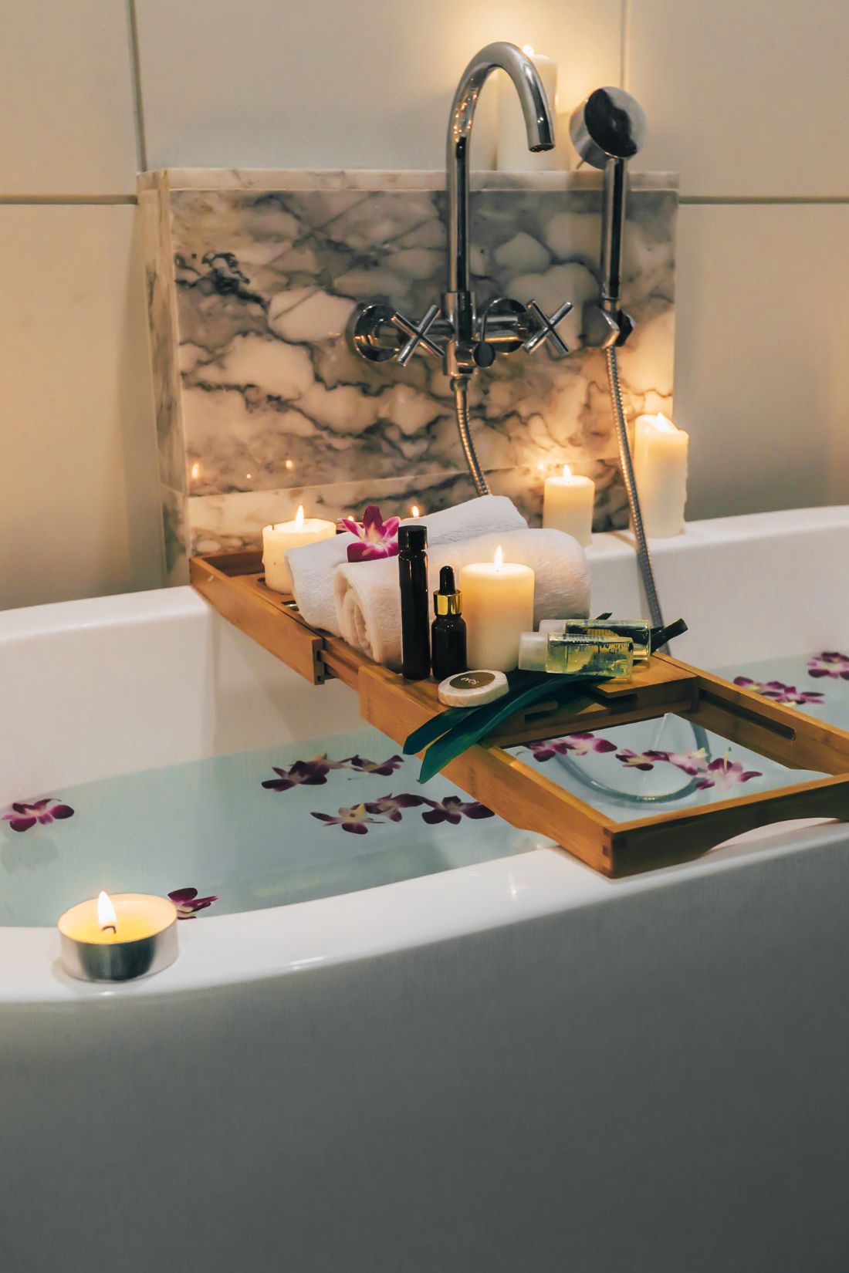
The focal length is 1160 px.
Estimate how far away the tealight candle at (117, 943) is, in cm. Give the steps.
Edges: (59, 935), (178, 935)
Physical size: about 7.9 cm
Size in pixels = 178 - 59 = 119 px
Distance = focal length * physical size / size in pixels = 1160 * 7.9 / 119 = 77.0 cm
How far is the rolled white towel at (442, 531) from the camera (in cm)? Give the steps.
Edges: (301, 616), (507, 498)
Physical size: about 27.4 cm
Size in pixels = sqrt((507 - 301)^2 + (616 - 498)^2) = 237 px
Distance = focal length * physical size / size in pixels = 1160 * 27.4 / 237 = 134.1 cm
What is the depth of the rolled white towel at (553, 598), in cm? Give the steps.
Edges: (337, 622), (589, 572)
Physical size: about 26.4 cm
Size in pixels = sqrt((589 - 337)^2 + (622 - 572)^2) = 257 px
Distance = focal length * physical size / size in pixels = 1160 * 26.4 / 257 = 119.2 cm
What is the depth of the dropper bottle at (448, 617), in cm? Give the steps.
Edges: (446, 566), (448, 677)
Physical size: about 10.5 cm
Size in pixels = sqrt((448 - 446)^2 + (677 - 566)^2) = 111 px
Distance = focal length * physical size / size in pixels = 1160 * 10.5 / 111 = 109.7 cm
